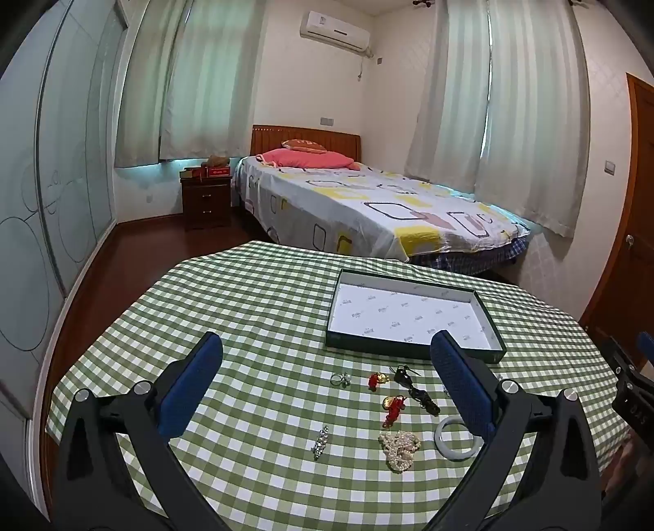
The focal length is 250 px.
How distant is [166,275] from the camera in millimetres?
499

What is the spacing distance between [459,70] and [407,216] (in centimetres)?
178.1

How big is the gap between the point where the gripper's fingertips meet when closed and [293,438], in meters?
0.204

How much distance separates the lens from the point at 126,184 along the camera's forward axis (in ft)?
5.703

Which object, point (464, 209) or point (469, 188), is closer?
point (464, 209)

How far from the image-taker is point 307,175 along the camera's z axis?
1679mm

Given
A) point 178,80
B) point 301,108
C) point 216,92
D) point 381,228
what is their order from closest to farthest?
point 381,228, point 178,80, point 216,92, point 301,108

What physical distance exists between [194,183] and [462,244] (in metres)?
1.979

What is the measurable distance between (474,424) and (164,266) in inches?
70.01

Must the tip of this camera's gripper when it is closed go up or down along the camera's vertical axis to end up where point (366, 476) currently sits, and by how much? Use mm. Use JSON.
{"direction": "down", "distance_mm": 198}

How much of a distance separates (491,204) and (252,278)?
1841 millimetres

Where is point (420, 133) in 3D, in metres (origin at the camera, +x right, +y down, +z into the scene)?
(0.865, -1.213, 2.007)

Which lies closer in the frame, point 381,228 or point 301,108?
point 381,228

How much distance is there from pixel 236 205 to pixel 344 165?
3.756 feet

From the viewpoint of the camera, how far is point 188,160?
1.987 meters

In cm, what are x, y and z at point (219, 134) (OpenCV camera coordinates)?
(-101.2, -121.6, 199.4)

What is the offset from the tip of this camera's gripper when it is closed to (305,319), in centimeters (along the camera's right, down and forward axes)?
(-3.8, 6.5, 31.1)

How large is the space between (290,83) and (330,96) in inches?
20.79

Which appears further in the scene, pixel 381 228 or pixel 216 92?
pixel 216 92

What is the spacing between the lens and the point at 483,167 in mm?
1610

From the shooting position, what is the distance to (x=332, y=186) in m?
1.299

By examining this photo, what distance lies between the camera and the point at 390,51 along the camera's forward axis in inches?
81.71

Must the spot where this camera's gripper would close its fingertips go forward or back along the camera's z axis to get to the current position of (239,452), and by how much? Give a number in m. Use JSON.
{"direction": "forward", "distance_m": 0.079}

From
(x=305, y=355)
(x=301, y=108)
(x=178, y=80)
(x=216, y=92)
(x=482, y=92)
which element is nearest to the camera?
(x=305, y=355)

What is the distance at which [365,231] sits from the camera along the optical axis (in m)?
0.824

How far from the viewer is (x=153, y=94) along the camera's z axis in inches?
55.98

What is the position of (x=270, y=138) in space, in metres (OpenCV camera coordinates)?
(-0.572, -1.268, 2.288)
